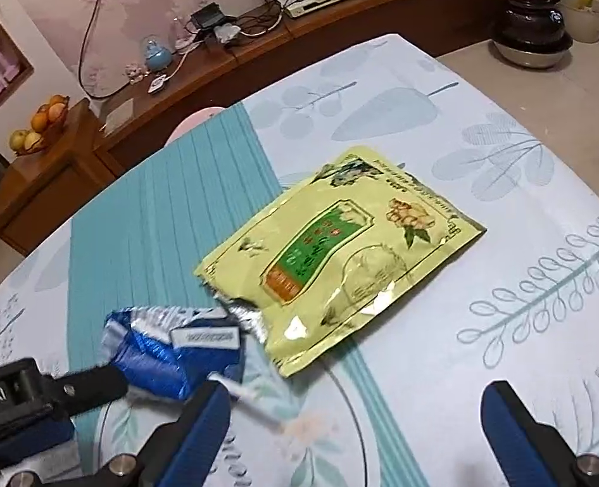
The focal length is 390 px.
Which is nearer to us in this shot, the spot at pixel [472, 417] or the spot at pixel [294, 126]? the spot at pixel [472, 417]
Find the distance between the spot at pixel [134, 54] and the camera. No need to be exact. roughly 53 inches
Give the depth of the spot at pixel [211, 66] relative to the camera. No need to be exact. roughly 46 inches
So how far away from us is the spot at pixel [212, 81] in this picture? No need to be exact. roughly 46 inches
